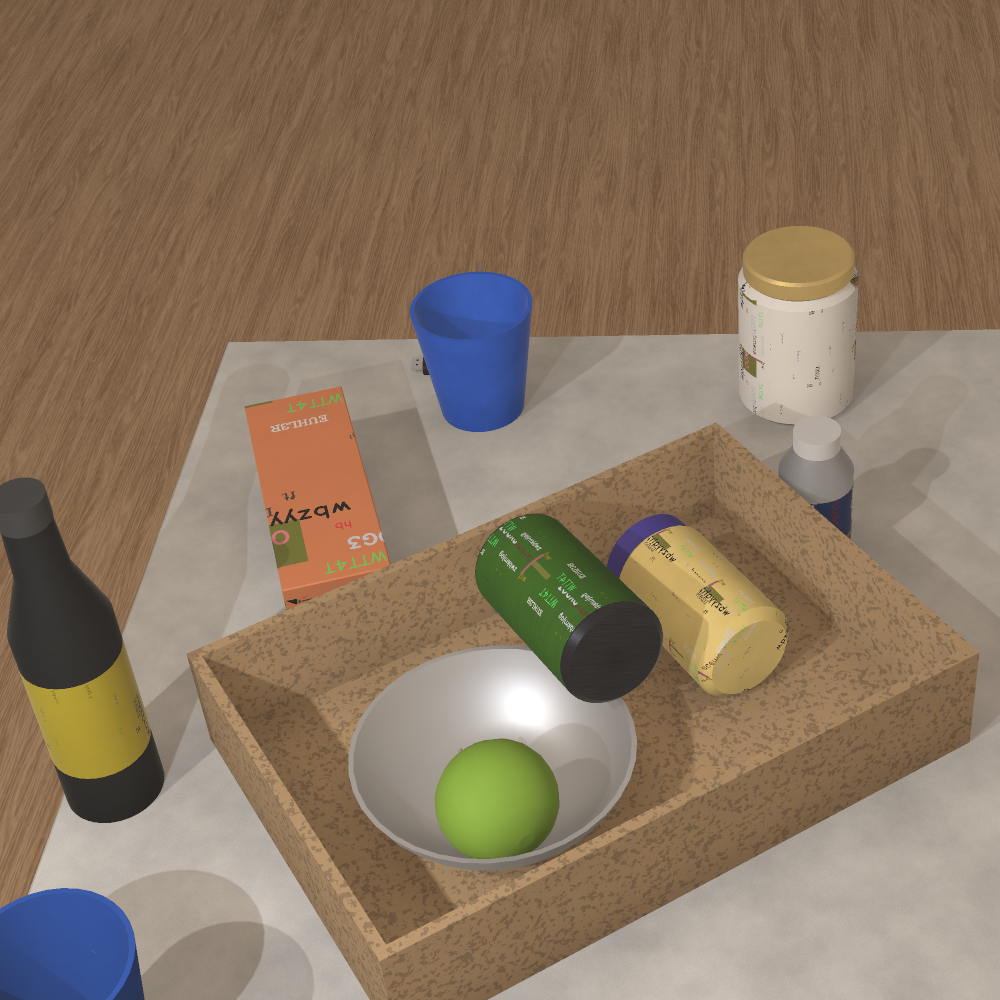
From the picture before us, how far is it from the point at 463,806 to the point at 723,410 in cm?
47.1

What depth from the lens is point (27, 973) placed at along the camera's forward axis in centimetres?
92.6

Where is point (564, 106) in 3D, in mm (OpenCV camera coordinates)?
(107, -654, 3034)

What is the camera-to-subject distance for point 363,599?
3.691 feet

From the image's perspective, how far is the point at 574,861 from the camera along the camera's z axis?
0.942m

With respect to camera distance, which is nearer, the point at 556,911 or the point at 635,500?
the point at 556,911

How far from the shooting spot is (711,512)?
1245 millimetres

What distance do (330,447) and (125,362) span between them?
4.652ft

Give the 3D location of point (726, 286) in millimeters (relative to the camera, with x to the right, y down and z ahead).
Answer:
(321, -303, 2588)

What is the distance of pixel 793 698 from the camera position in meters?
1.112

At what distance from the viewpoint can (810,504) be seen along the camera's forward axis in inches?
45.78

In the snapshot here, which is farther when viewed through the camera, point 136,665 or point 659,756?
point 136,665

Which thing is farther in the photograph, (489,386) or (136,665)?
(489,386)

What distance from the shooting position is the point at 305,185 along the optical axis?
2.912 m

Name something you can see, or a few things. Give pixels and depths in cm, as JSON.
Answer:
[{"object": "box", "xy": [315, 494], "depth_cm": 119.5}]

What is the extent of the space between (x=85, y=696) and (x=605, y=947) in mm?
320

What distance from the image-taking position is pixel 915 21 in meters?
3.153

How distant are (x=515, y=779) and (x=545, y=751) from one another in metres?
0.120
